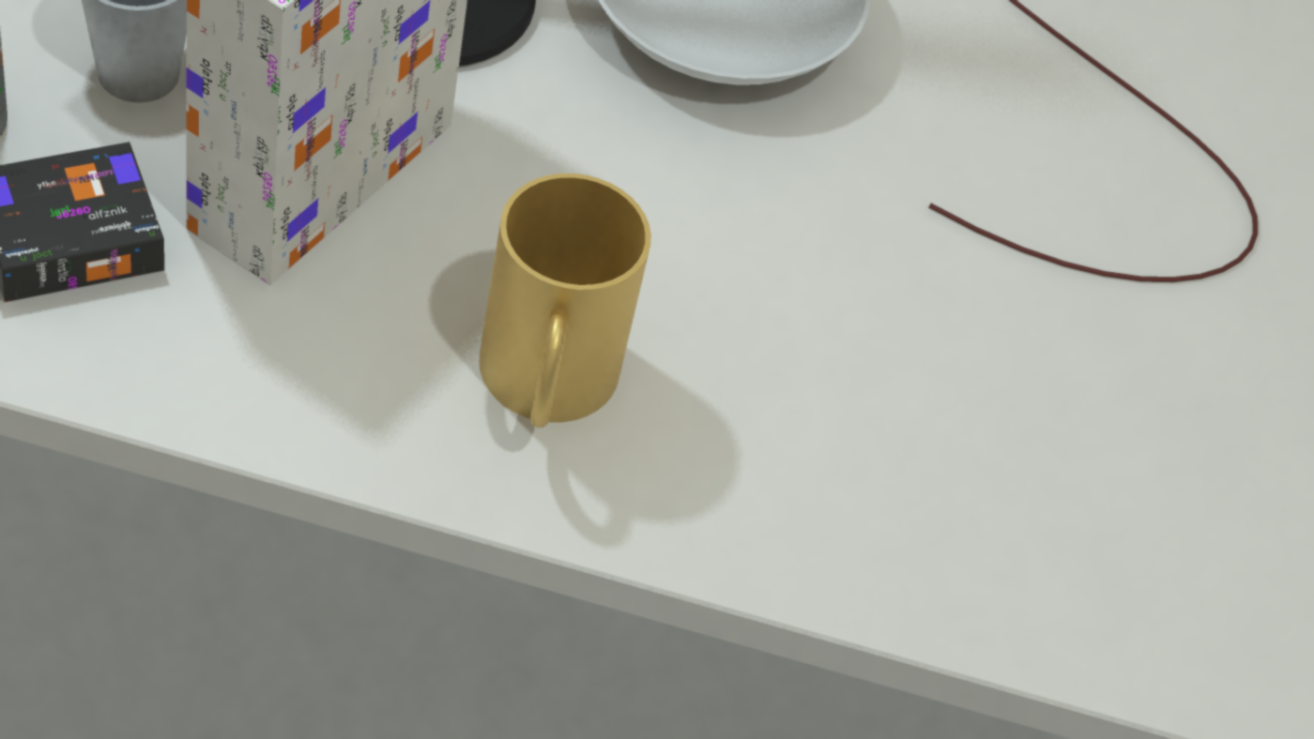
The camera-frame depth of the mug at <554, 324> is 1.22 metres.
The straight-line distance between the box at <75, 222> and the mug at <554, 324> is 0.28 metres.
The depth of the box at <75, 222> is 1.31 metres.
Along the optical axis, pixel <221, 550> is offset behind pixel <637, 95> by 0.68 metres.
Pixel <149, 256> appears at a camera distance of 1.32 metres.
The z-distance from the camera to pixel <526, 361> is 1.27 metres.
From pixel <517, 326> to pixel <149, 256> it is 0.21 metres.
